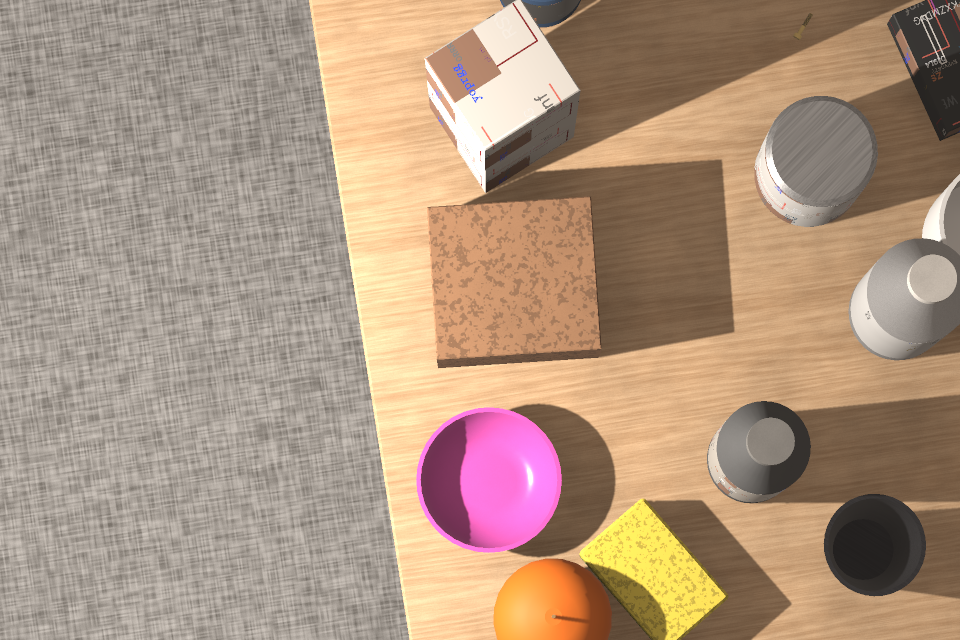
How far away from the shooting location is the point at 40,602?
332.9 centimetres

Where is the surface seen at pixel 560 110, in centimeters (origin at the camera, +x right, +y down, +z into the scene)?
(5.2, -13.5, 230.0)

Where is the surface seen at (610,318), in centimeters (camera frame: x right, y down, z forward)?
(8.9, -0.1, 244.9)

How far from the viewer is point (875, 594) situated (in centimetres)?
235.0

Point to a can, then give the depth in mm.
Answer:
[815,161], 2349 mm

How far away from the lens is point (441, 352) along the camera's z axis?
7.815ft

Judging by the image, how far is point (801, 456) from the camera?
2301mm

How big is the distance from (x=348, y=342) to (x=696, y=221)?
94.2 cm

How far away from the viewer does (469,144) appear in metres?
2.343

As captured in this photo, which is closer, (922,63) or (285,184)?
(922,63)

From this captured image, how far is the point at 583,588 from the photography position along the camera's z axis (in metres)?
2.366

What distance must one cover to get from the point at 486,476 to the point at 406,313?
0.125 metres

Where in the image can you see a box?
(502,95)

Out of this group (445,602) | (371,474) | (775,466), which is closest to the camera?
(775,466)

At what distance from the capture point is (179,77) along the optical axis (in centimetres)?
338.0

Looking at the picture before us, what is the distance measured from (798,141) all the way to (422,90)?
277mm

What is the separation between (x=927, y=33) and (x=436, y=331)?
0.392 meters

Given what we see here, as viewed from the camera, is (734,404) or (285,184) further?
(285,184)

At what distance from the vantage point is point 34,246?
11.036 ft
